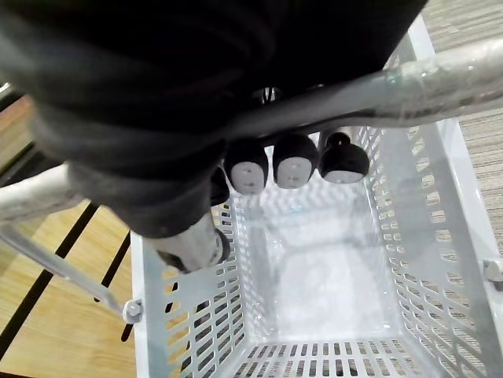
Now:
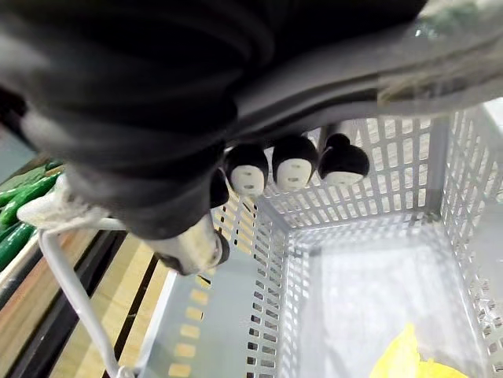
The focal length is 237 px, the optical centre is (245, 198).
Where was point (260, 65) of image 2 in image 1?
on the gripper
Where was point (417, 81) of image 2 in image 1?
moved
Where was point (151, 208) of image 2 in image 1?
on the gripper
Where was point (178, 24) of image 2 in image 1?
on the gripper
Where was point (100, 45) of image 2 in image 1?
on the gripper
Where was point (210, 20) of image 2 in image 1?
on the gripper
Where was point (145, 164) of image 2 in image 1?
on the gripper
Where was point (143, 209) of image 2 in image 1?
on the gripper
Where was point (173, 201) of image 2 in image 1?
on the gripper
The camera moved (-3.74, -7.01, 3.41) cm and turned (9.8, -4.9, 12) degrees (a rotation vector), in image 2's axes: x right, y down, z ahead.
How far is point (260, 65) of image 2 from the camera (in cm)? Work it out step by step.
Match in image 1: it moves with the camera, so can't triangulate
Depth: about 6.1 cm
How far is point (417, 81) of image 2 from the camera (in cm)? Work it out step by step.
Match in image 1: it moved, so can't triangulate
Depth: about 6.5 cm
